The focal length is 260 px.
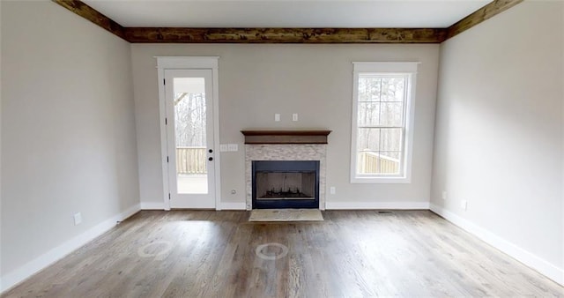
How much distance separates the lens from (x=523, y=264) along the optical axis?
2625mm

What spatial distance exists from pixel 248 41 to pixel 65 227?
3.34 metres

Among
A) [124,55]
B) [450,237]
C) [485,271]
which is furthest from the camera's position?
[124,55]

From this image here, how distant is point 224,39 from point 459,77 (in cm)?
346

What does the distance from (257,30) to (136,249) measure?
11.0 feet

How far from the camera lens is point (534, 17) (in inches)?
99.8

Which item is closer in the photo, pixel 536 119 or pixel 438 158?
pixel 536 119

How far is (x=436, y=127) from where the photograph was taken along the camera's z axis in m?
4.12

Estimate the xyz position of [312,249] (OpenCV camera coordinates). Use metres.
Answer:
(0.35, 1.15, 2.95)

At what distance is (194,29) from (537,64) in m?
4.18

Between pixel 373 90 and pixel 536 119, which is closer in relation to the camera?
pixel 536 119

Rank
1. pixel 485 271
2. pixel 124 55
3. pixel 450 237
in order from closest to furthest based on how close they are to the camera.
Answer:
pixel 485 271 < pixel 450 237 < pixel 124 55

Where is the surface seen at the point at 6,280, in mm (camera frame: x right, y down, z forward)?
(-2380, 1139, 2213)

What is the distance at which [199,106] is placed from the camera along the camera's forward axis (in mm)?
4117

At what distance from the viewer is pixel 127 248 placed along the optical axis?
9.83 ft

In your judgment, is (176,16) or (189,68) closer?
(176,16)

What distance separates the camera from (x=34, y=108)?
247 cm

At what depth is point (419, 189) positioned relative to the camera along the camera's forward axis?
428 centimetres

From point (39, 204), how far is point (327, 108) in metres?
3.71

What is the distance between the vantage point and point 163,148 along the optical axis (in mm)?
4156

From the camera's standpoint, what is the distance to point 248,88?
13.4 feet

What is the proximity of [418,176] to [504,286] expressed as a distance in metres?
2.14

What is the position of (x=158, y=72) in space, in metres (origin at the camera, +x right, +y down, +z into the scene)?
(-1.95, -1.20, 4.04)
